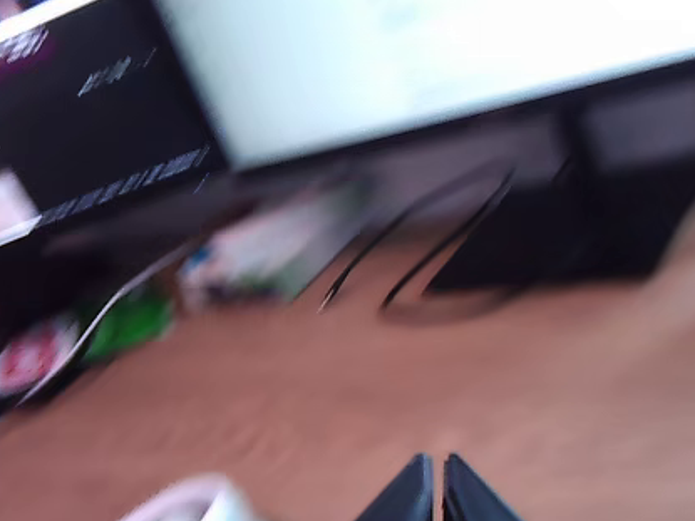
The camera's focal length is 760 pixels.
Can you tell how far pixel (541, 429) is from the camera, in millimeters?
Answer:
Estimated at 369 millimeters.
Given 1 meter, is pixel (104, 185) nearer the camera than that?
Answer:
Yes
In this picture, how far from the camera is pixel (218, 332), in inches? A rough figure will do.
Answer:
Around 28 inches.
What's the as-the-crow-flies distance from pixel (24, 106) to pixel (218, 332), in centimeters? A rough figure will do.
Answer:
25 centimeters
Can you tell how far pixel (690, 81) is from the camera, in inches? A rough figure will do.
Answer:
Its depth is about 17 inches.
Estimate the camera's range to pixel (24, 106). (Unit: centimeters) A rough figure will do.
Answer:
It's roughly 70 centimeters from the lens.
